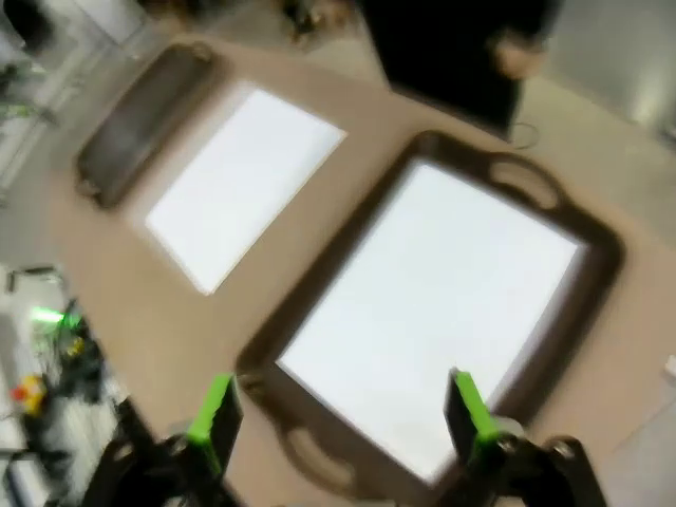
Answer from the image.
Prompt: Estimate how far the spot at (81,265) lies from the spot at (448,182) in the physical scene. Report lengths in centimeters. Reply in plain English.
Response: As the crow flies, the spot at (448,182) to the spot at (81,265) is 66.2 cm.

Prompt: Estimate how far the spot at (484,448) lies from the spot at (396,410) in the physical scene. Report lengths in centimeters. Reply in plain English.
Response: As the crow flies, the spot at (396,410) to the spot at (484,448) is 29.5 cm.

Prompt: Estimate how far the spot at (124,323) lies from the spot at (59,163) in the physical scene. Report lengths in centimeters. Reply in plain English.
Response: As the crow flies, the spot at (59,163) to the spot at (124,323) is 312.8 cm.

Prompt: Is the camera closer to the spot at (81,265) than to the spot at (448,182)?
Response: No.

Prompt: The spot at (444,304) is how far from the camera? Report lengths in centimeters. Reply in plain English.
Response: In this image, the depth of the spot at (444,304) is roughly 38.9 cm.

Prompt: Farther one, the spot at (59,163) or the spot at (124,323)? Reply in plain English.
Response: Looking at the spot at (59,163) and the spot at (124,323), the one further back is the spot at (59,163).

